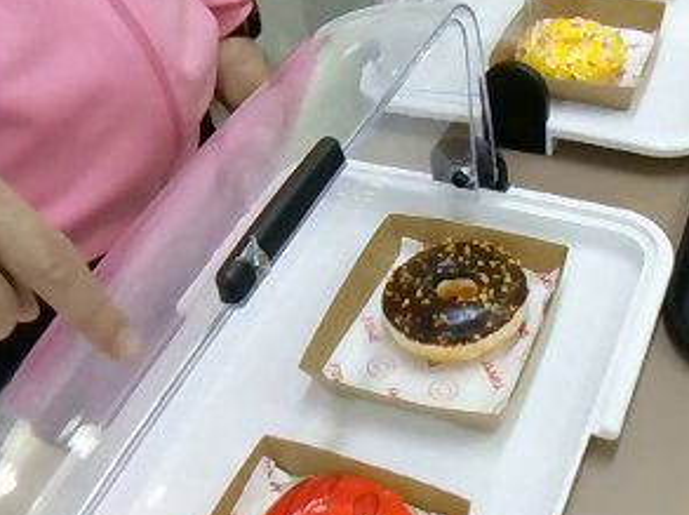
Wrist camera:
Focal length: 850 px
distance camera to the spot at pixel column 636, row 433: 0.47 m
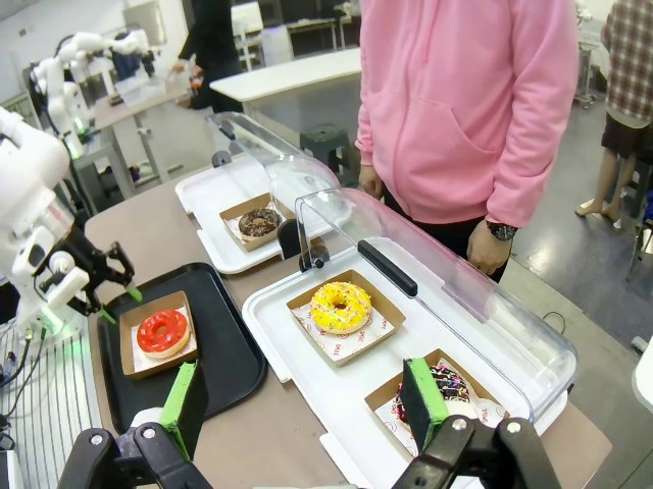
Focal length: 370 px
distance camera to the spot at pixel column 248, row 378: 0.51 m
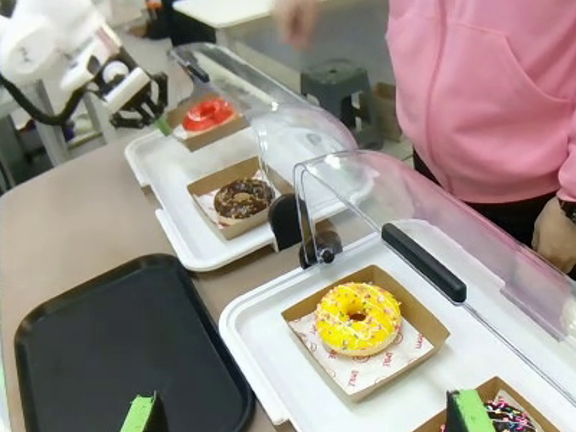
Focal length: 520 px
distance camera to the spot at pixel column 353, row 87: 1.95 m
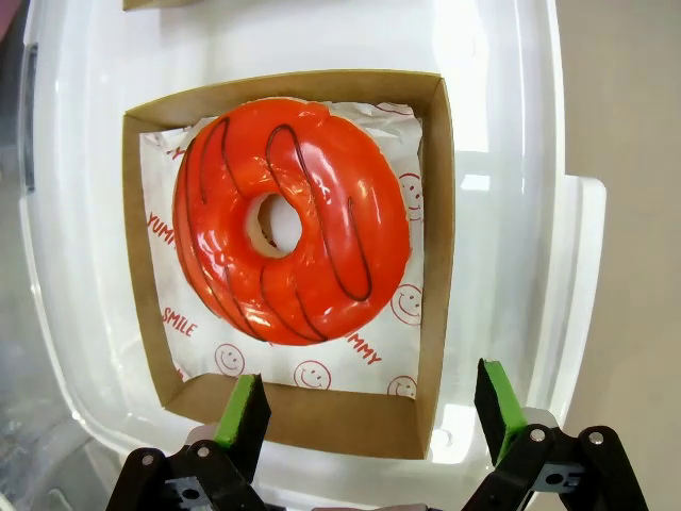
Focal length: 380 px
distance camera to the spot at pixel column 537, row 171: 0.13 m
